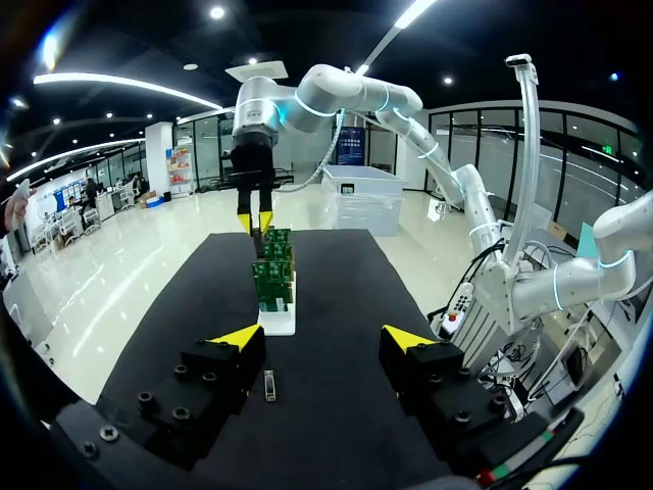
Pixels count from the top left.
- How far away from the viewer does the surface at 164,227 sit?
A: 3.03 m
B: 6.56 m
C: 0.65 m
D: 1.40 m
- A: 3.03 m
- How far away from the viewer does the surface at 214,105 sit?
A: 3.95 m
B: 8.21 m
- A: 3.95 m
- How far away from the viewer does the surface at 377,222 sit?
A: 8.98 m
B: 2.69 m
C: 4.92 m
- B: 2.69 m
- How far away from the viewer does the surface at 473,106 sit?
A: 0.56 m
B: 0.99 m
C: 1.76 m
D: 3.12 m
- D: 3.12 m
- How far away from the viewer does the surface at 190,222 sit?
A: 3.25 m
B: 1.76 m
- A: 3.25 m
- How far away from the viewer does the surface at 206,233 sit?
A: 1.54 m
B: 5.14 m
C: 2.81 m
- C: 2.81 m
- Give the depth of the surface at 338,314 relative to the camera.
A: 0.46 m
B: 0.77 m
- A: 0.46 m
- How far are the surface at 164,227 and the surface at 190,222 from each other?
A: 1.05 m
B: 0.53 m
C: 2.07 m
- B: 0.53 m
